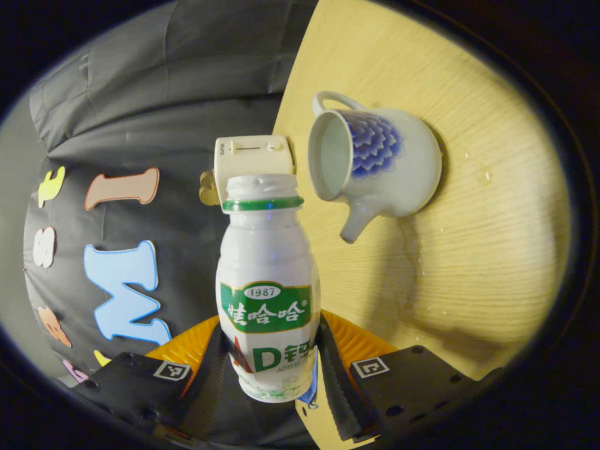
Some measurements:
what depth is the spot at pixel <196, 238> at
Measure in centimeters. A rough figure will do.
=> 49 centimeters
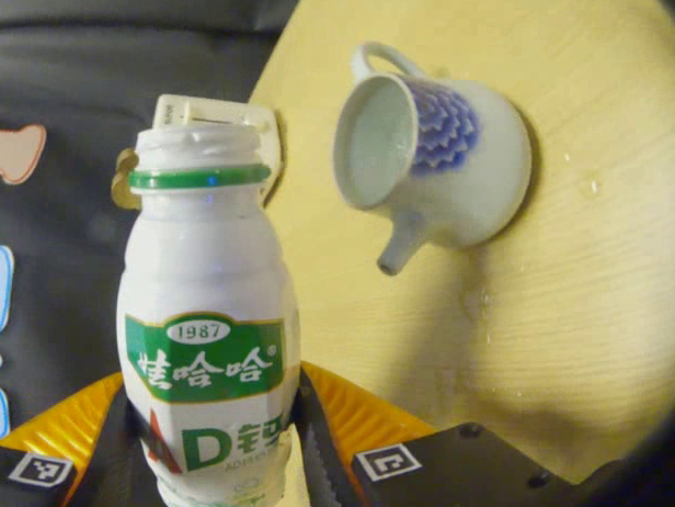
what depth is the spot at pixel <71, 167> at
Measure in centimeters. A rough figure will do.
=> 44 centimeters
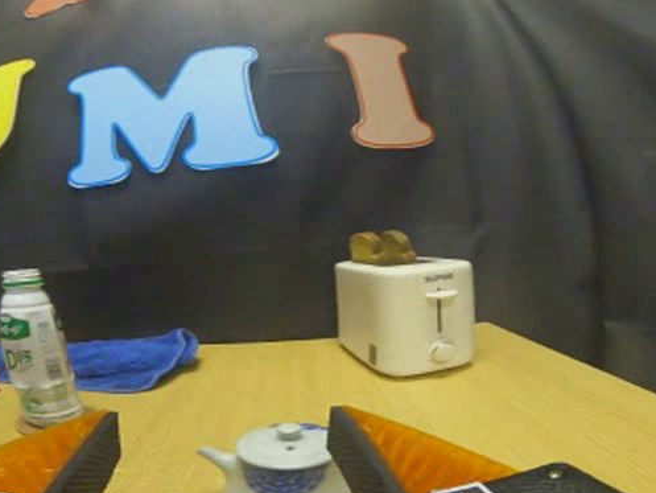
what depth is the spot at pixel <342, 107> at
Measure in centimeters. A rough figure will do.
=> 64 centimeters
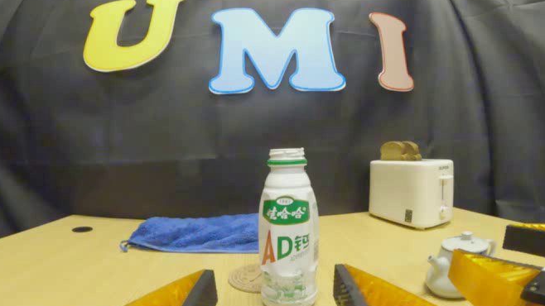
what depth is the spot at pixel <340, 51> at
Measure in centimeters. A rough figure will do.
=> 70 centimeters
